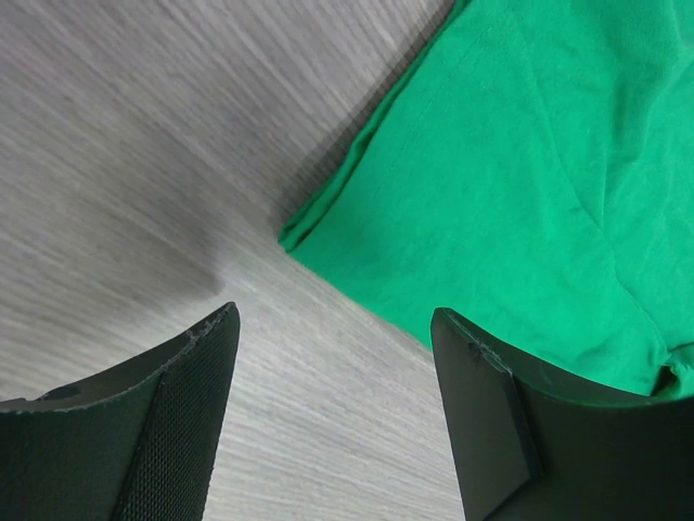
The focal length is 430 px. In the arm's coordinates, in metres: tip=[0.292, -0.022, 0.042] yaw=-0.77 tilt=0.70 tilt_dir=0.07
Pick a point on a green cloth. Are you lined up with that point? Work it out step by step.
Green cloth: at (512, 190)
Going straight down, the gripper lands at: (302, 283)
Gap right in the image ≈ 0.113 m
Gap up in the image ≈ 0.027 m
Image right, in the arm's axes = (cos(yaw), sin(yaw)) = (cos(-0.77), sin(-0.77)) = (0.718, -0.696)
Image up, in the arm's axes = (-sin(yaw), cos(yaw)) = (0.696, 0.718)
Move = gap right × image right + gap up × image up = 0.113 × (0.718, -0.696) + 0.027 × (0.696, 0.718) = (0.100, -0.059) m
Goal = tip + move = (0.292, -0.022) + (0.100, -0.059) = (0.392, -0.081) m
Length of the move = √(0.100² + (-0.059)²) = 0.116 m
Lined up (within 0.02 m)? 0.116 ≥ 0.02, so no
